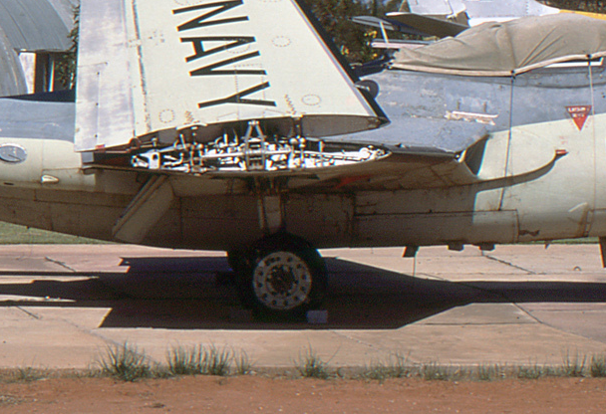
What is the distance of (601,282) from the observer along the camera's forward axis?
54.0ft

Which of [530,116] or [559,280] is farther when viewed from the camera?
[559,280]

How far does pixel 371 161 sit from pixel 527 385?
8.94 feet

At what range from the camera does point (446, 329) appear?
1308 centimetres

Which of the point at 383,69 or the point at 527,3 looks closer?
the point at 383,69

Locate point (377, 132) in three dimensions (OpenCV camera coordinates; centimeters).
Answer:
(73, -75, 1284)

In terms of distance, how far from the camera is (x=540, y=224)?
1358cm

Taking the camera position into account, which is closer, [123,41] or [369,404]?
[369,404]

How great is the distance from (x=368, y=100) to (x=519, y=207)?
8.35 ft

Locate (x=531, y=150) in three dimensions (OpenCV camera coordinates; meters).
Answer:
(2.33, -0.58, 13.39)

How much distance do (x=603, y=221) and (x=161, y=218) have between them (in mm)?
4615

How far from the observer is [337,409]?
9560 millimetres

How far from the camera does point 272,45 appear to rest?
11.8 meters

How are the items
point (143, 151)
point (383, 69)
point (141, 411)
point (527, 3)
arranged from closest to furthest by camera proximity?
1. point (141, 411)
2. point (143, 151)
3. point (383, 69)
4. point (527, 3)

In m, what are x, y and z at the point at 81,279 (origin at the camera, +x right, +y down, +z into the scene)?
(-2.82, 0.92, 15.99)

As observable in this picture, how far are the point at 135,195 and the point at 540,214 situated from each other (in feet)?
13.8

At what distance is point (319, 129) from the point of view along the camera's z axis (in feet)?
39.0

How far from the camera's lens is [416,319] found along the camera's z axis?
1360 cm

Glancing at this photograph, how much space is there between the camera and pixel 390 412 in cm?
953

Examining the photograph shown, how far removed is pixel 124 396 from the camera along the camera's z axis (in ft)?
32.1

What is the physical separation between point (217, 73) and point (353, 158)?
159 centimetres

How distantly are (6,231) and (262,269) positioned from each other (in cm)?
869

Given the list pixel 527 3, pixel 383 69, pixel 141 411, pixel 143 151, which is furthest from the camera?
pixel 527 3
